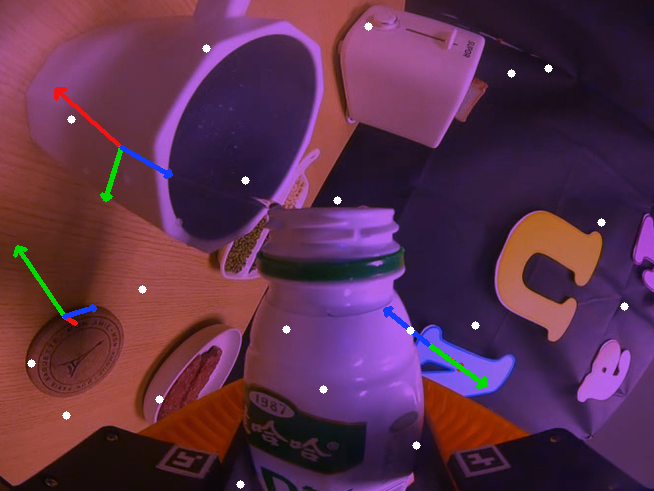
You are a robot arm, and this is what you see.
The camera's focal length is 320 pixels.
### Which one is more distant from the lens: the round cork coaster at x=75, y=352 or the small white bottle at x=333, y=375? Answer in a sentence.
Between the round cork coaster at x=75, y=352 and the small white bottle at x=333, y=375, the object deeper in the scene is the round cork coaster.

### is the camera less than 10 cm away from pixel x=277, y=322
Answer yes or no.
yes

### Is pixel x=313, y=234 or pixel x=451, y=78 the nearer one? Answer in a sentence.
Of pixel x=313, y=234 and pixel x=451, y=78, the shallower in depth is pixel x=313, y=234.

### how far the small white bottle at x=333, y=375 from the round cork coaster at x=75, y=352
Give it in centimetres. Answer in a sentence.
The actual distance between the small white bottle at x=333, y=375 and the round cork coaster at x=75, y=352 is close to 22.0 cm.

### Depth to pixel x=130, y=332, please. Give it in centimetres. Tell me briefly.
Pixel x=130, y=332 appears at a camera distance of 25.6 cm.

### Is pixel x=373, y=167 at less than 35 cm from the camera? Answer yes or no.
no

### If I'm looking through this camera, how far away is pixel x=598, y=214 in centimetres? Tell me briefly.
Looking through the camera, pixel x=598, y=214 is about 61.9 cm away.

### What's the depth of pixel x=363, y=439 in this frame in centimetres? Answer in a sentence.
The estimated depth of pixel x=363, y=439 from the camera is 6.9 cm.

